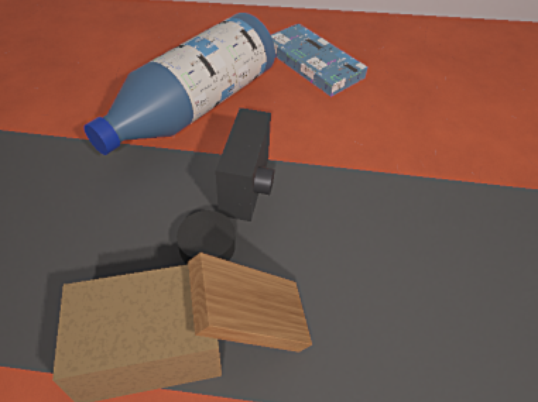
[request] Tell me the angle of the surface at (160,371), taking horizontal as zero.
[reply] 90°
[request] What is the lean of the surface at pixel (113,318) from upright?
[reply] 90°
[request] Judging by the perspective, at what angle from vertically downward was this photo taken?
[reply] 37°
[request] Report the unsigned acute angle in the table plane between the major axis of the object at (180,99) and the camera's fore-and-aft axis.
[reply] 36°
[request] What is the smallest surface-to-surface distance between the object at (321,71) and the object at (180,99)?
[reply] 33 millimetres
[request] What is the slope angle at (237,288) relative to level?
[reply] 43°
